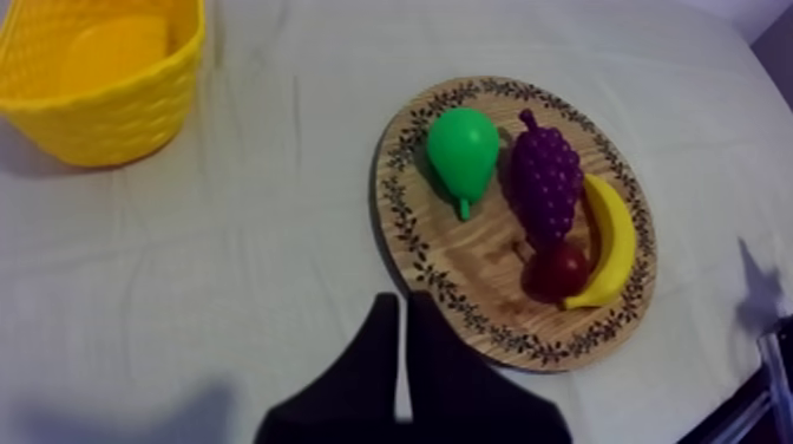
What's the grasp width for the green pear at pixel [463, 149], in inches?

About 2.6 inches

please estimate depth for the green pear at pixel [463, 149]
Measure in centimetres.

About 40.1 centimetres

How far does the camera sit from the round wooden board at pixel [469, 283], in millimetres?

About 405 millimetres

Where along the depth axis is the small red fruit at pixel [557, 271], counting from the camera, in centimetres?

About 39.0 centimetres

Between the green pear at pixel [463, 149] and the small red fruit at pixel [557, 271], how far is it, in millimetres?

About 138 millimetres

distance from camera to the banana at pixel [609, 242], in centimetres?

About 42.8 centimetres

